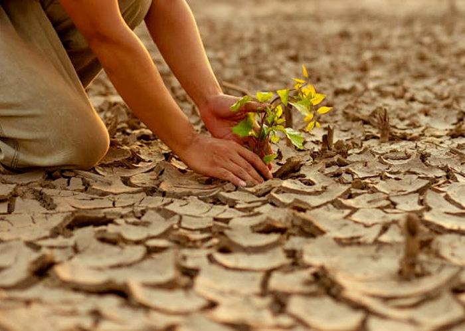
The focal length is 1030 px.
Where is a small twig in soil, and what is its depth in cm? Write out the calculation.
Pixel: (410, 247)
Opposite edges: (408, 280), (413, 214)
Size in the image = sqrt((413 - 408)^2 + (280 - 214)^2) = 66 px
Actual size: about 9.5 cm
Depth = focal length * actual size / size in the image = 1030 * 9.5 / 66 = 148.3 cm
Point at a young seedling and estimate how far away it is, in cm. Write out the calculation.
Pixel: (276, 115)
Opposite edges: (241, 137), (319, 93)
Size in the image = sqrt((319 - 241)^2 + (137 - 93)^2) = 90 px
Actual size: about 16.0 cm
Depth = focal length * actual size / size in the image = 1030 * 16.0 / 90 = 183.1 cm
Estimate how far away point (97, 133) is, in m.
1.911
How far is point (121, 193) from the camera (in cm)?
180.7
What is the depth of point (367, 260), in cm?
153.8
